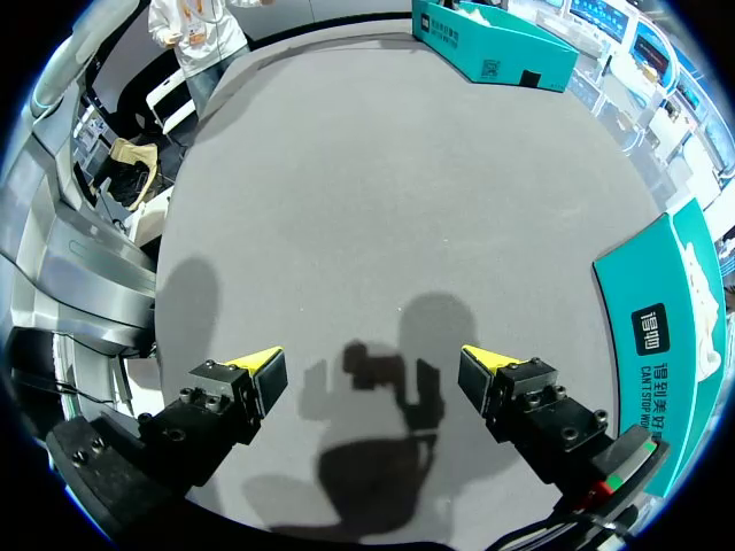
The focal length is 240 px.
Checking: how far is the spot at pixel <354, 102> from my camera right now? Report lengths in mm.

351

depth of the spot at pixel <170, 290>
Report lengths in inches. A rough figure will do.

10

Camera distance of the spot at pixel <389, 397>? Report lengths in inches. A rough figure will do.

8

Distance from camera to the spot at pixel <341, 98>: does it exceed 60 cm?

no

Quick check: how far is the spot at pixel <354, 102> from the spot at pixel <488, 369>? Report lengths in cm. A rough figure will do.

42

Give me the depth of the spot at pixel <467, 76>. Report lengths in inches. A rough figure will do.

14

